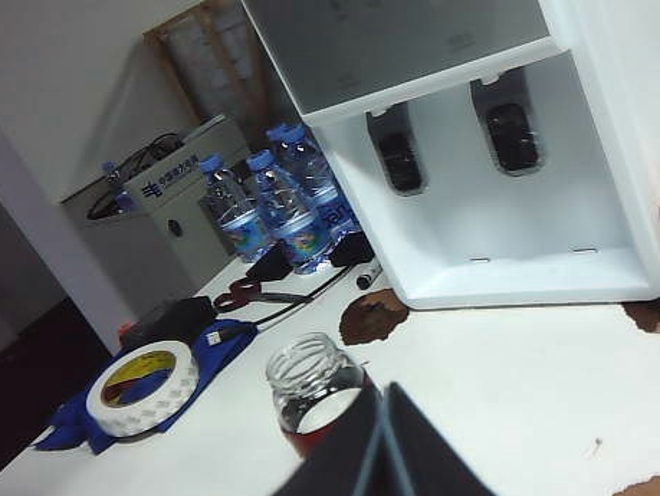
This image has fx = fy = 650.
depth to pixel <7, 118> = 84.0 in
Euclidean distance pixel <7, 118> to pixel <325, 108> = 75.8 in
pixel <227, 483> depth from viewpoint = 21.5 in
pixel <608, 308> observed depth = 19.5 in
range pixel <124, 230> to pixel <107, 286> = 13.2 in
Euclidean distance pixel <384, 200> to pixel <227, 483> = 10.9 in
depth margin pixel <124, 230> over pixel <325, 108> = 61.7 in
